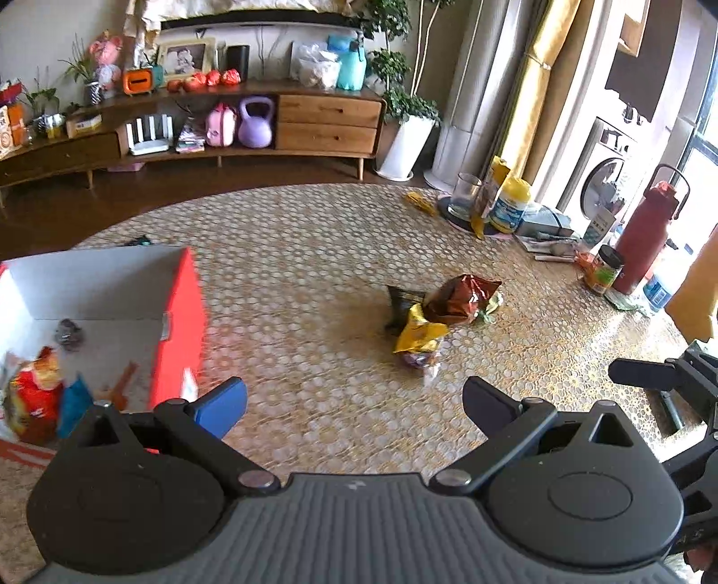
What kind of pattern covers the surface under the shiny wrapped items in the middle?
It has a repeating pattern of small, rounded, flower-like shapes.
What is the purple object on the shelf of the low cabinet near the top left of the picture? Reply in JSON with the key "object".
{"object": "kettlebell"}
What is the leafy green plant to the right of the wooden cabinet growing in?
a tall white pot
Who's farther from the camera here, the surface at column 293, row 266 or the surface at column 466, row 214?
Looks like the surface at column 466, row 214.
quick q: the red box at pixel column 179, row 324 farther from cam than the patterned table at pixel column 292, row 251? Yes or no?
No
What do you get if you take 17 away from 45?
Taking 17 away from 45 leaves 28.
